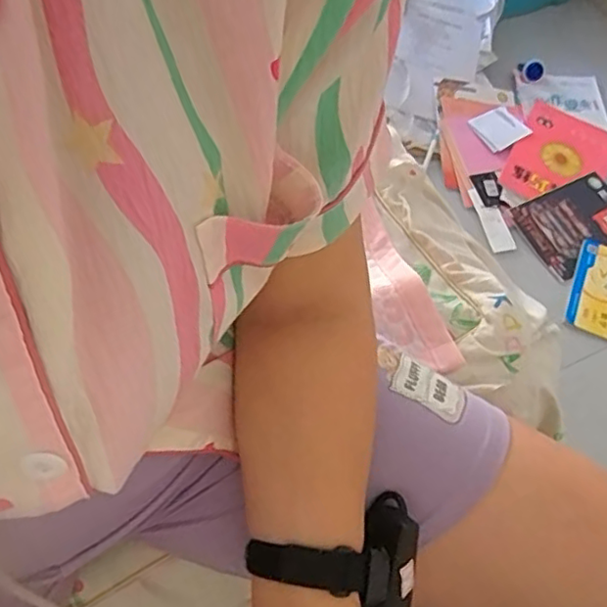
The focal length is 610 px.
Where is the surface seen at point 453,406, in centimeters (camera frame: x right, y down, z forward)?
(10.9, 7.5, 44.2)

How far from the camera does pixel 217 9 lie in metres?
0.204

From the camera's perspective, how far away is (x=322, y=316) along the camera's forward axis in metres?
0.368

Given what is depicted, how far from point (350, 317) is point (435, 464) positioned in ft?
0.412

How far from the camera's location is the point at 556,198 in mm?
1235

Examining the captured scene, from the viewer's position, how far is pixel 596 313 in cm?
113.4

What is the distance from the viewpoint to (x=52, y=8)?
0.599 feet

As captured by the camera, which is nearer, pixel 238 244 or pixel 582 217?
pixel 238 244

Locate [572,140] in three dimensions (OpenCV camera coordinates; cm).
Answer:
(57.7, -35.0, 130.2)

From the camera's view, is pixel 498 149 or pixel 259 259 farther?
pixel 498 149

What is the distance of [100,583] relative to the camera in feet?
1.629

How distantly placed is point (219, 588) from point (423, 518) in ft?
0.701

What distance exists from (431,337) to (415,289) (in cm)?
4.6

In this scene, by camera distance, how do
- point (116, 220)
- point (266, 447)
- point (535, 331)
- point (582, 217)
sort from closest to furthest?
point (116, 220), point (266, 447), point (535, 331), point (582, 217)

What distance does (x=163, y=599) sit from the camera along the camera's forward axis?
19.82 inches

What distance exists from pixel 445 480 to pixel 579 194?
1.031 meters

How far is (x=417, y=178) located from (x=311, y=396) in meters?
0.353

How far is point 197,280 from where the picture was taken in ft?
0.837

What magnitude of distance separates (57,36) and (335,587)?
31.7cm

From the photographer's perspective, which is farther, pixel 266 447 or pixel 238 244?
pixel 266 447

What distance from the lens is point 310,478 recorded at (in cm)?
35.9

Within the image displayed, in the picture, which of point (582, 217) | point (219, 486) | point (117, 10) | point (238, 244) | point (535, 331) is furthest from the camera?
point (582, 217)

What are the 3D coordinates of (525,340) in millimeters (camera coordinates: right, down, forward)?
(206, 34, 563)
